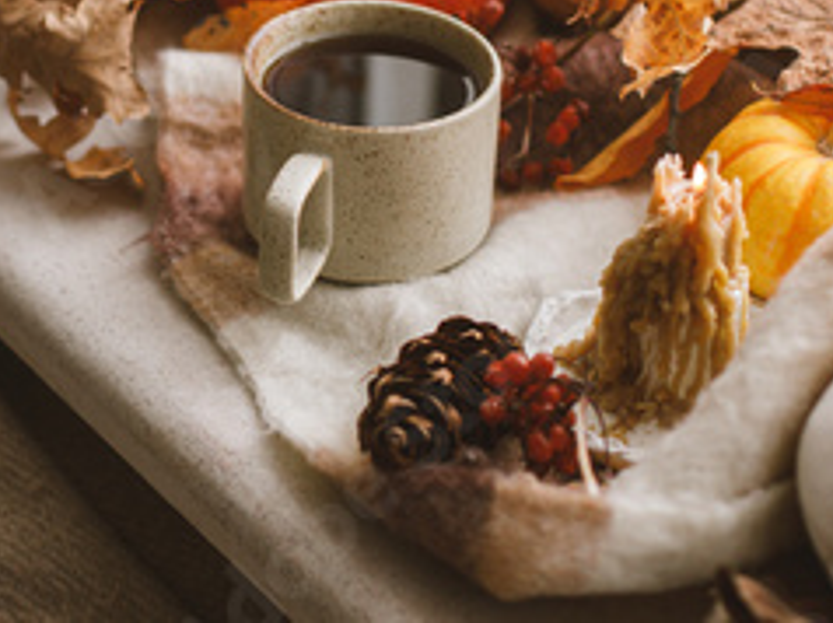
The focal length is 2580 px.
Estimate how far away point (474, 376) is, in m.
0.902
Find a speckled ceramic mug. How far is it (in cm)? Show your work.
Position in the image: (365, 162)
Edge pixels: (295, 299), (421, 8)
Span in pixels = sqrt((421 - 295)**2 + (299 - 8)**2) = 317 px
True span ~ 11.6 cm
Distance from the camera = focal length * true span / span in pixels = 2580 * 11.6 / 317 = 94.4 cm
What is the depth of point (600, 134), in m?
1.036
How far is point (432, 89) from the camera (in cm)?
97.6
